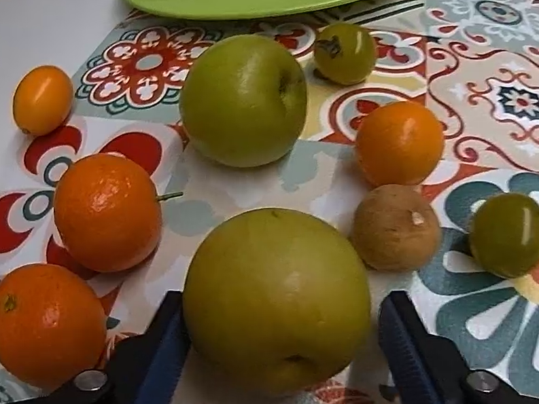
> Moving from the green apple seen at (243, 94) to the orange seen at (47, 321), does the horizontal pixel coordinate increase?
no
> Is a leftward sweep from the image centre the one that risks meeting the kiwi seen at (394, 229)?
no
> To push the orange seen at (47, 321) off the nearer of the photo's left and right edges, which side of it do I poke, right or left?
right
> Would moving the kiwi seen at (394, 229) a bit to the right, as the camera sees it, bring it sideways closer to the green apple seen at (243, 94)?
no
